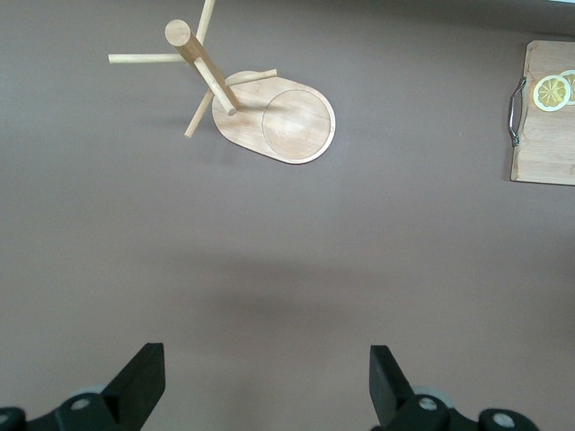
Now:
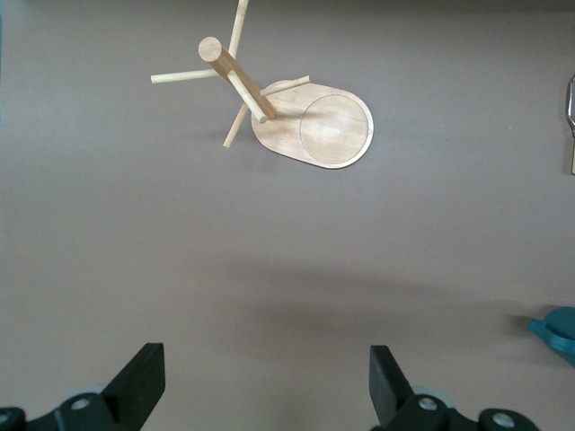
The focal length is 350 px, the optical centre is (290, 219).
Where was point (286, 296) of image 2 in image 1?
[243, 291]
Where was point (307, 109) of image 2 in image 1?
[270, 103]
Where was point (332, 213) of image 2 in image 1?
[292, 208]
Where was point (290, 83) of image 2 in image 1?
[257, 74]
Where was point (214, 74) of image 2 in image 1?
[179, 59]
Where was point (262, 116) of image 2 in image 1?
[231, 108]
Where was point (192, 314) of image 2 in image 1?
[143, 309]
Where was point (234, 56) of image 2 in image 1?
[201, 42]
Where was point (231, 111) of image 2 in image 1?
[191, 99]
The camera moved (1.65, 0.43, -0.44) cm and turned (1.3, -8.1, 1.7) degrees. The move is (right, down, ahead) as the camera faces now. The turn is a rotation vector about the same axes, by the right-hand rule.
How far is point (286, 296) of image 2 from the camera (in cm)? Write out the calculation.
Match in image 1: (243, 291)
Lens distortion: small
Corrected for the turn = (243, 291) rotated by (-1.3, 8.1, -1.7) degrees = (295, 299)
Shift in x = 295 - 286 = 9 px, too small to triangulate
Depth by eye: about 65.1 cm
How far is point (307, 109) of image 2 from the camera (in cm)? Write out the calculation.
Match in image 1: (270, 103)
Lens distortion: small
Corrected for the turn = (270, 103) rotated by (-1.3, 8.1, -1.7) degrees = (316, 112)
Shift in x = 316 - 307 = 9 px, too small to triangulate
Depth by eye: about 61.2 cm
